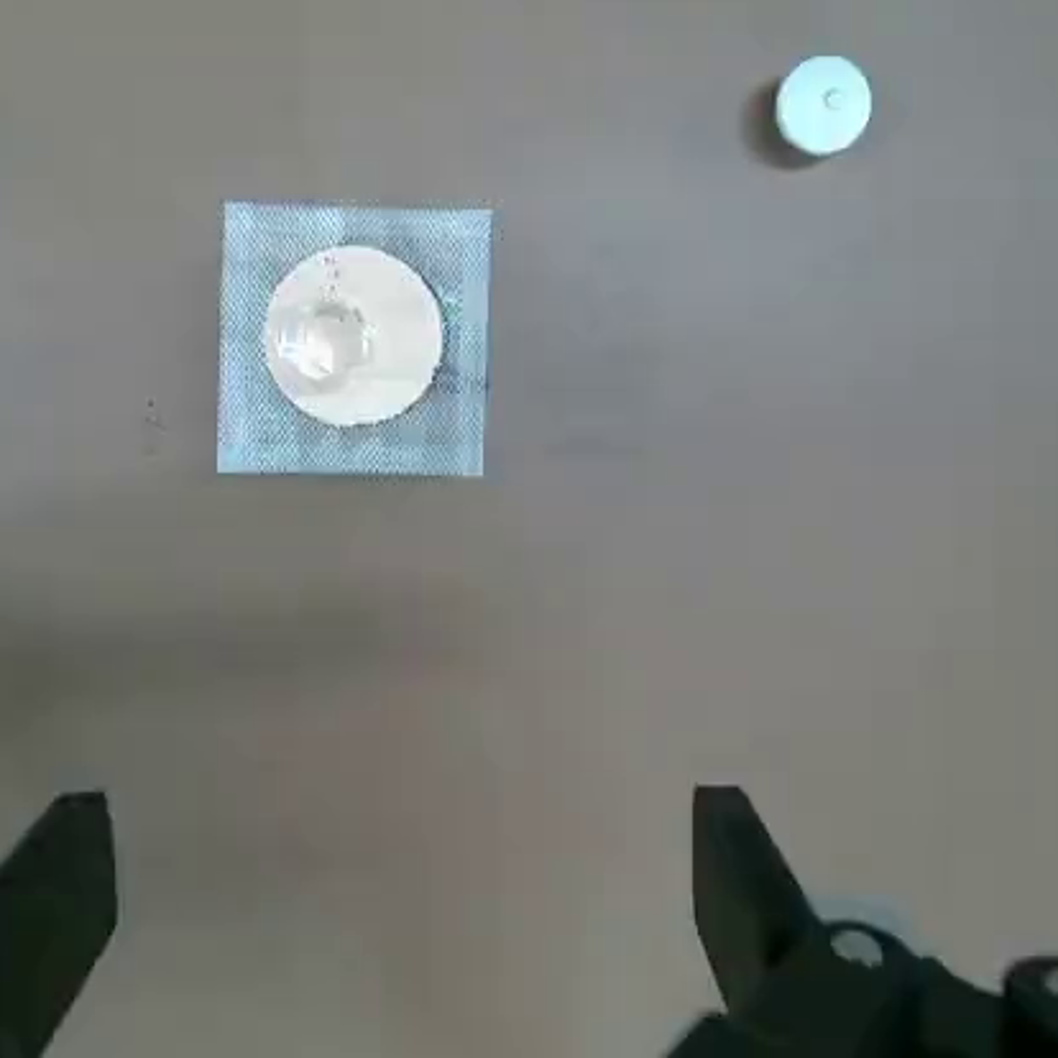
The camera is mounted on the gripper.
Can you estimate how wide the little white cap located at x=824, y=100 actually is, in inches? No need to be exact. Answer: Just about 2 inches.
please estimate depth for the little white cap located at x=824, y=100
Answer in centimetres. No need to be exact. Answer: Maybe 54 centimetres.
